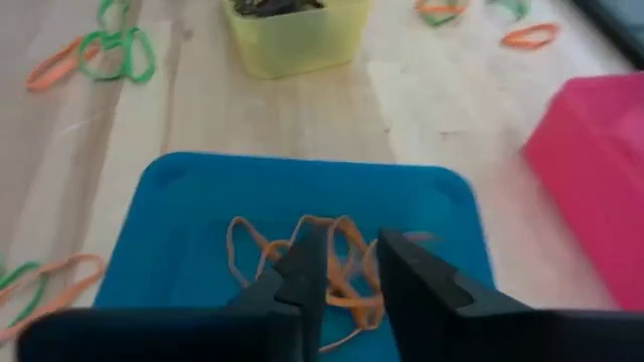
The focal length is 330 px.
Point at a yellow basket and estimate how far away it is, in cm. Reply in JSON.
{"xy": [300, 41], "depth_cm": 28.8}
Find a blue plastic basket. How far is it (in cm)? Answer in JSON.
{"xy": [199, 189], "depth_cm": 20.8}
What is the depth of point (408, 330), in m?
0.077
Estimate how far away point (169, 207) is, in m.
0.203
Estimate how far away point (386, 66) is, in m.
0.339
